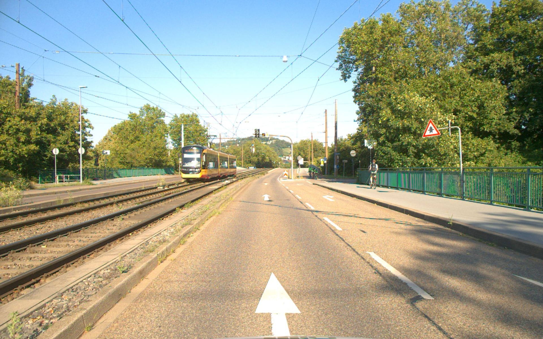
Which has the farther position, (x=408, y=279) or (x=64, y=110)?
(x=64, y=110)

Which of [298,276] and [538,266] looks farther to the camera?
[538,266]

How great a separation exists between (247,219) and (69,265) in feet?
23.1

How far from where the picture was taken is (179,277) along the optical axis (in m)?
6.41

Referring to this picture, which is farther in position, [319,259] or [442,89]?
[442,89]

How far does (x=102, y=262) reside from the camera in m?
6.79

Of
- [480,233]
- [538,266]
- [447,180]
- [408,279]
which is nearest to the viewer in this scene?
[408,279]

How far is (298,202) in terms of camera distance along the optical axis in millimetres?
20082

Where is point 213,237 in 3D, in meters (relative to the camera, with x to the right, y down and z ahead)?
(-1.38, 1.50, 10.17)

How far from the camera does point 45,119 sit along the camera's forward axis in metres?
45.5

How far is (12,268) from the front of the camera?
719cm

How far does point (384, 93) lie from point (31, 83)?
35077mm

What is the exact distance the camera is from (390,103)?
34.5m

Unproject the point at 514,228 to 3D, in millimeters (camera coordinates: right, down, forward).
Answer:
(5417, 1337, 10365)

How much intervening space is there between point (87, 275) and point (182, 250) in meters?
2.74

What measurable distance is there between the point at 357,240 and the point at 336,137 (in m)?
62.4

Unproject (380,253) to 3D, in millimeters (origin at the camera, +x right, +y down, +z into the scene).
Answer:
(1924, 1512, 8373)

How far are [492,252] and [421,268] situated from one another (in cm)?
229

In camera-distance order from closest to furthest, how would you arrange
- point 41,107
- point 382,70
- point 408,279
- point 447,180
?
1. point 408,279
2. point 447,180
3. point 382,70
4. point 41,107

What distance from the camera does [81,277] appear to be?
18.7 feet

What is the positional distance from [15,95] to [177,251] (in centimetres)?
4448

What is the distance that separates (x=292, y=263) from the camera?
24.4 ft

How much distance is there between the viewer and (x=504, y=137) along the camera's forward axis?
147 ft
